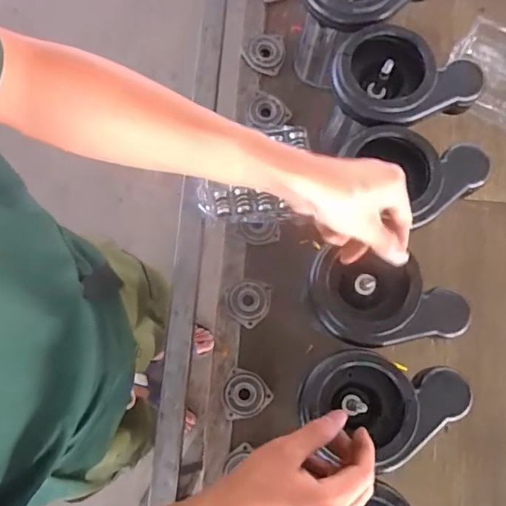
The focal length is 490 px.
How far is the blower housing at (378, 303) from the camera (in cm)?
51.5
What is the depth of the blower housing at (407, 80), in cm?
57.4
